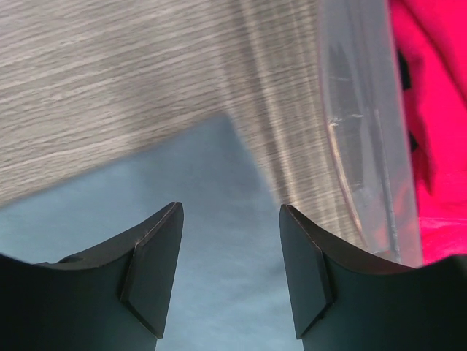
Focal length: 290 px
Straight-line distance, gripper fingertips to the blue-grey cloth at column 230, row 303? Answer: 3.6 inches
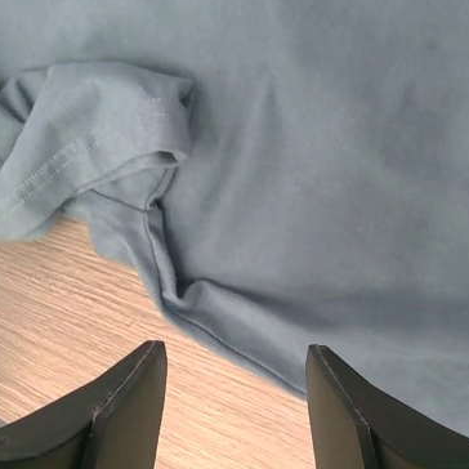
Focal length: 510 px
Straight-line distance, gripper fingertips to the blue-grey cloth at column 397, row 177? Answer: 4.0 inches
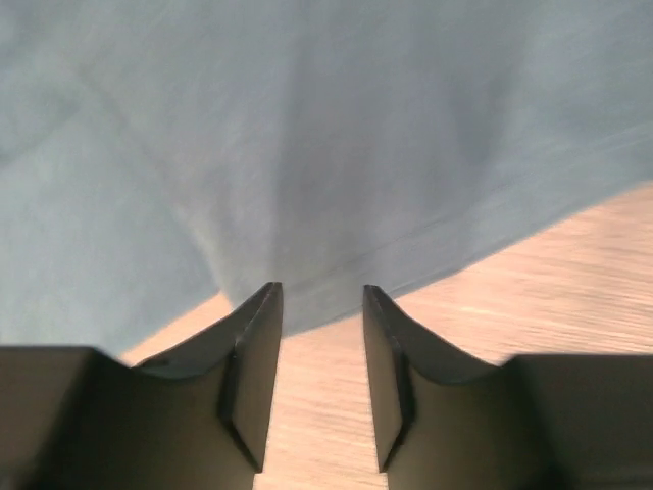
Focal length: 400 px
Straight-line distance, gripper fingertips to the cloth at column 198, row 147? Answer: 3.5 inches
